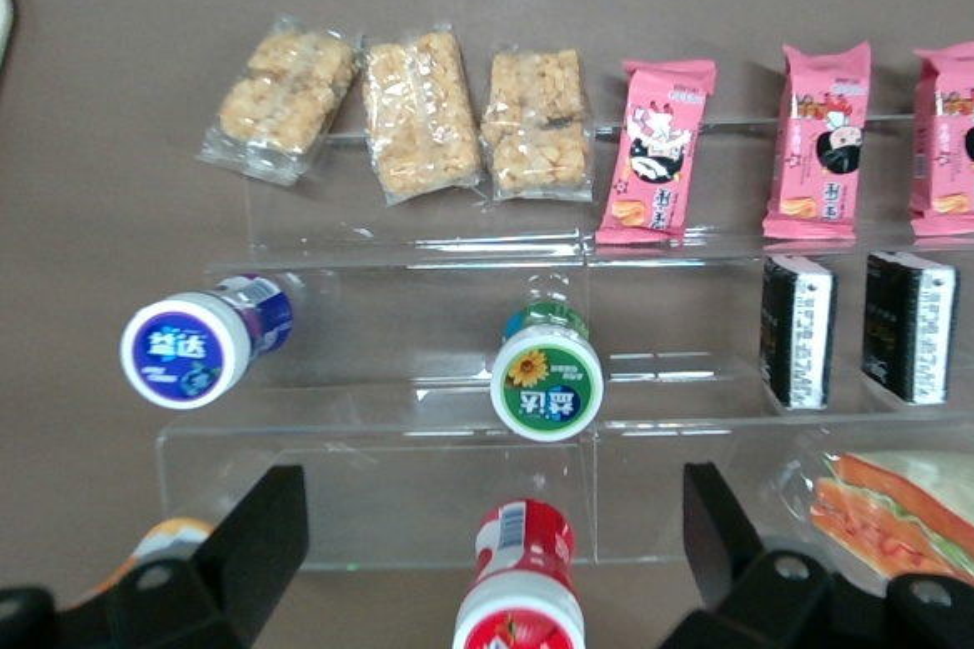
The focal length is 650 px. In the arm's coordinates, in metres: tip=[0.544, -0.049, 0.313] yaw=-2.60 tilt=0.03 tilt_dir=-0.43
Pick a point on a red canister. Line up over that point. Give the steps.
Red canister: at (519, 608)
Where the gripper would land: (537, 276)
Offset right in the image ~ -0.003 m
Offset up in the image ~ -0.101 m
Image right, in the arm's axes = (cos(yaw), sin(yaw)) = (cos(-2.60), sin(-2.60)) = (-0.857, -0.516)
Image up, in the arm's axes = (-sin(yaw), cos(yaw)) = (0.516, -0.857)
Move = offset right * image right + offset up * image up = -0.003 * (-0.857, -0.516) + (-0.101) * (0.516, -0.857) = (-0.050, 0.088) m
New position = tip + move = (0.544, -0.049) + (-0.050, 0.088) = (0.494, 0.039) m
Distance to move = sqrt((-0.050)**2 + 0.088**2) = 0.101 m
Lined up already (within 0.02 m)? 0.101 >= 0.02, so no
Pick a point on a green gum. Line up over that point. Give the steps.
Green gum: at (547, 379)
Where the gripper would land: (537, 276)
Offset right in the image ~ 0.010 m
Offset up in the image ~ -0.027 m
Image right, in the arm's axes = (cos(yaw), sin(yaw)) = (cos(-2.60), sin(-2.60)) = (-0.857, -0.516)
Image up, in the arm's axes = (-sin(yaw), cos(yaw)) = (0.516, -0.857)
Move = offset right * image right + offset up * image up = 0.010 * (-0.857, -0.516) + (-0.027) * (0.516, -0.857) = (-0.023, 0.018) m
New position = tip + move = (0.544, -0.049) + (-0.023, 0.018) = (0.521, -0.031) m
Distance to move = sqrt((-0.023)**2 + 0.018**2) = 0.029 m
Lined up already (within 0.02 m)? 0.029 >= 0.02, so no
